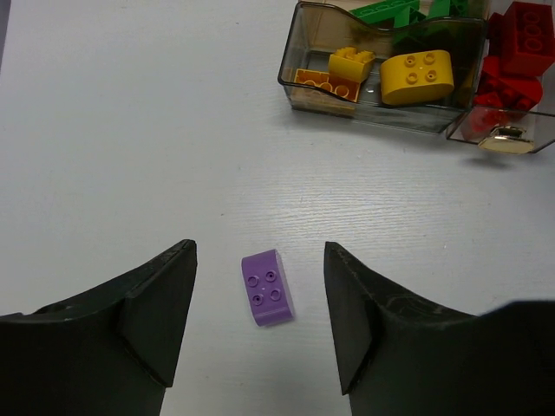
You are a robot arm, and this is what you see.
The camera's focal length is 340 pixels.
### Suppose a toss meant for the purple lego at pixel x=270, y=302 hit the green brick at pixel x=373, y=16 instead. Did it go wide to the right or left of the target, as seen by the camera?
Right.

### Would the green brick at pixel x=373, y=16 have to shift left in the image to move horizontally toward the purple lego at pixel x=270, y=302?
Yes.

